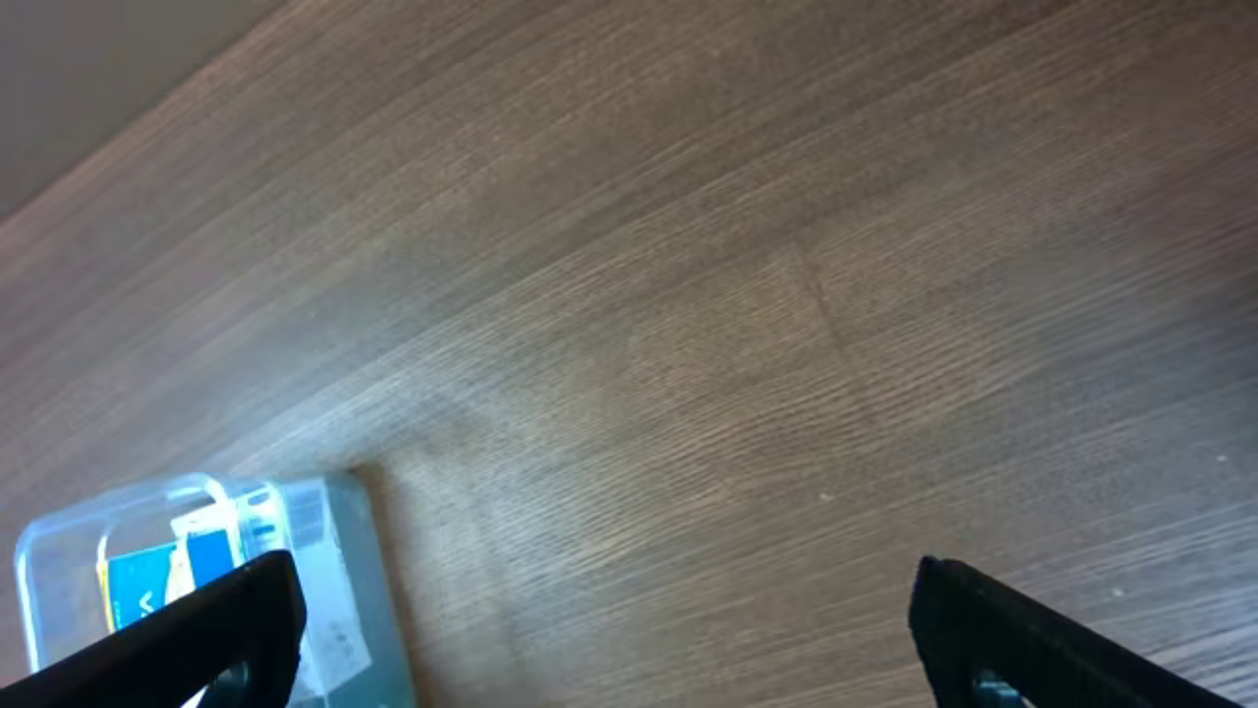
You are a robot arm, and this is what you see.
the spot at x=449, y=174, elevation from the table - 0 centimeters
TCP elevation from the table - 22 centimeters
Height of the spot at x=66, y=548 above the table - 9 centimeters
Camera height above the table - 31 centimeters
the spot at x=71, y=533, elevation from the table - 10 centimeters
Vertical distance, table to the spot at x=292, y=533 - 5 centimeters
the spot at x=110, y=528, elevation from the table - 9 centimeters
